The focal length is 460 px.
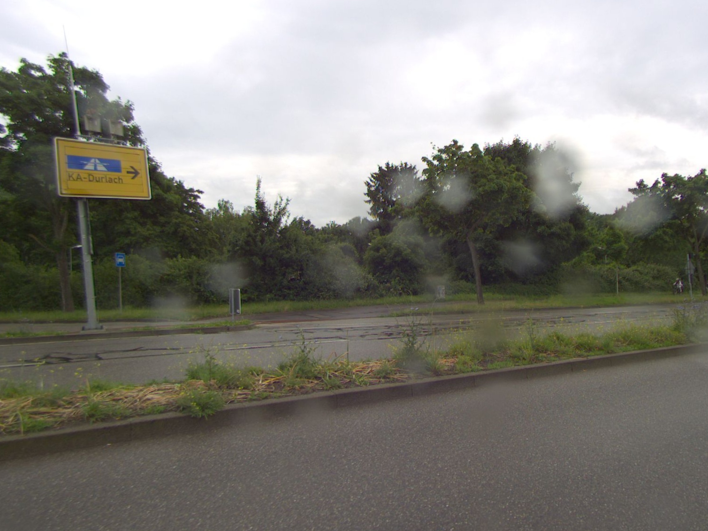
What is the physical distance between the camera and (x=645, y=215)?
3607 centimetres

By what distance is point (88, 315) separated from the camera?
2122 cm

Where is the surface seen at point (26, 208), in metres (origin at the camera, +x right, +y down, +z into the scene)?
(-15.69, -2.62, 22.77)

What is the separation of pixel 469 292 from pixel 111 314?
21.9 meters

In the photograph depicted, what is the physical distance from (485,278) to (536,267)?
13.7 ft

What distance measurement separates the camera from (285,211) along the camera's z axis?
94.5ft

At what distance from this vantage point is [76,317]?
69.1 ft

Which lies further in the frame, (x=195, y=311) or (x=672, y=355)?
(x=195, y=311)

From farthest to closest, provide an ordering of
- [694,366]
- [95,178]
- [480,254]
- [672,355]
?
[480,254] → [95,178] → [672,355] → [694,366]

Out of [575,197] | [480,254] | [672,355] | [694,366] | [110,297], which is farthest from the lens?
[575,197]

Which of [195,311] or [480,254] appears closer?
[195,311]

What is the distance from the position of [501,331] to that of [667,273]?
47555mm

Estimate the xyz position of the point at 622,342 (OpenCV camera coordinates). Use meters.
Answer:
(4.74, 1.31, 7.99)

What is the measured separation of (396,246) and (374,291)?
382 cm

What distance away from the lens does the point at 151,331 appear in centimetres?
1253

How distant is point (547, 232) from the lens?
109 ft

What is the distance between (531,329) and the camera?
287 inches

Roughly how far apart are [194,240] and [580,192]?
3235cm

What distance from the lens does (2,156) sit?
20.3 meters

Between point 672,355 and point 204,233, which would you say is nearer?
point 672,355

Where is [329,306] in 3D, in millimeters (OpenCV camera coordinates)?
(-1412, 2230, 26389)

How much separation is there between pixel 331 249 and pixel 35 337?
17666mm

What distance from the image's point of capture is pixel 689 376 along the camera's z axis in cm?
643
